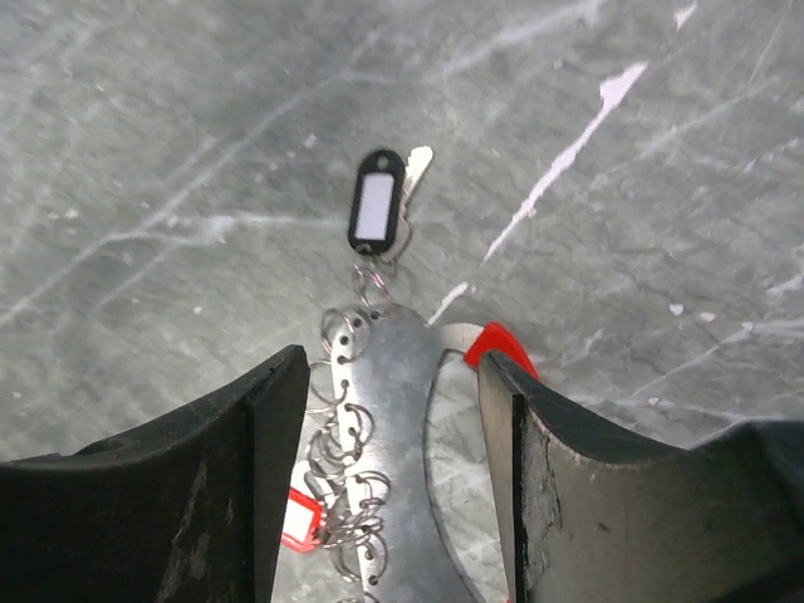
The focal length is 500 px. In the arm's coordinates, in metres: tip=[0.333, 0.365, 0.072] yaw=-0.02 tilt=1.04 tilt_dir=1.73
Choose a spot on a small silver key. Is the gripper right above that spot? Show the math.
Small silver key: pixel (420, 157)
Spot straight below the gripper: (443, 357)
Error right in the picture ≈ -0.011 m
Error up in the picture ≈ 0.087 m
Picture right, in the arm's axes = (cos(yaw), sin(yaw)) = (cos(-0.02), sin(-0.02)) = (1.000, -0.020)
Picture up, in the arm's axes = (-sin(yaw), cos(yaw)) = (0.020, 1.000)
Move = error right * picture right + error up * picture up = -0.011 * (1.000, -0.020) + 0.087 * (0.020, 1.000) = (-0.009, 0.087) m
Goal = tip + move = (0.333, 0.365) + (-0.009, 0.087) = (0.324, 0.452) m
Distance to move = sqrt((-0.009)^2 + 0.087^2) = 0.087 m
Lined up (within 0.02 m)? 0.087 >= 0.02, so no
